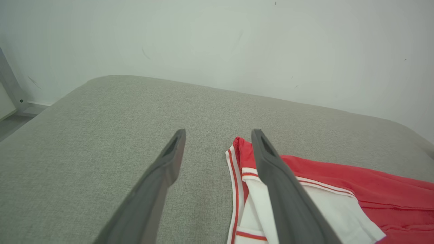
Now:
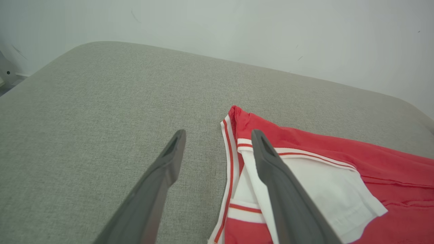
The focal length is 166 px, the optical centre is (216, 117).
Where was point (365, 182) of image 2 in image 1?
[363, 207]
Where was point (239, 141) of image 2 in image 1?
[244, 170]
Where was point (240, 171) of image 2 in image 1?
[245, 199]
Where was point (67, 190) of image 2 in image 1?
[85, 219]
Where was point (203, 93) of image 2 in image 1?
[208, 123]
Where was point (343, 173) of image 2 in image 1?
[341, 199]
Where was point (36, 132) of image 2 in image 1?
[56, 163]
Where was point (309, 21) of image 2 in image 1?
[302, 53]
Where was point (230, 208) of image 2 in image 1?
[236, 236]
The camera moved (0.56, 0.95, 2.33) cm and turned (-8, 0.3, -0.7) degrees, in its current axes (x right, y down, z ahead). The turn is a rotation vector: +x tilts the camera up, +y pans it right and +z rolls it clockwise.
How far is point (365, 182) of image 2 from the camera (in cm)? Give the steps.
Match in image 1: (363, 207)
Lens distortion: too large to triangulate
Estimated depth ≈ 20.5 cm
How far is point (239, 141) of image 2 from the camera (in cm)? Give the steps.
Match in image 1: (244, 170)
Lens distortion: small
With the camera's turn undone = (244, 170) rotated by (8, -0.3, 0.7) degrees = (242, 146)
Disparity in y = 146 - 141 = 5 px, too small to triangulate
Estimated depth ≈ 18.1 cm
